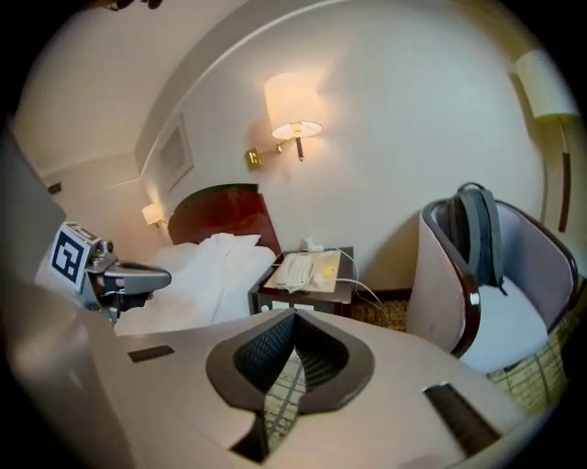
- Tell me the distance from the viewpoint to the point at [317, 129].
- ~58.8 cm
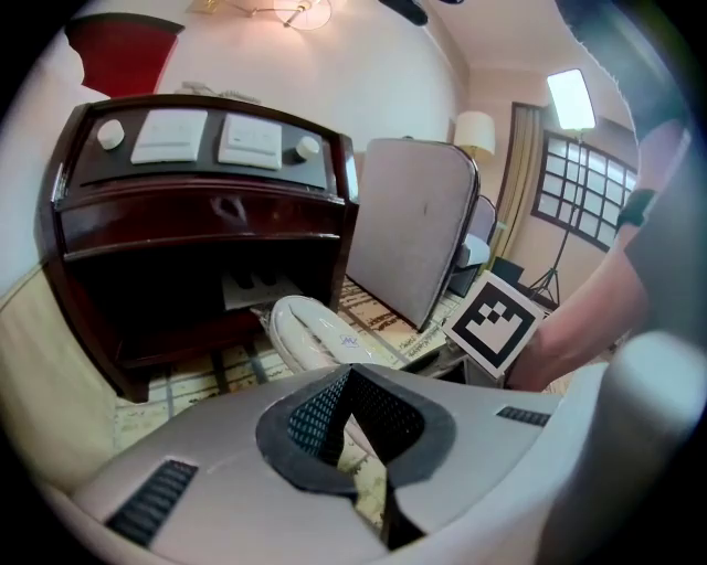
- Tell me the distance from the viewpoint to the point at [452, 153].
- ~39.6 cm
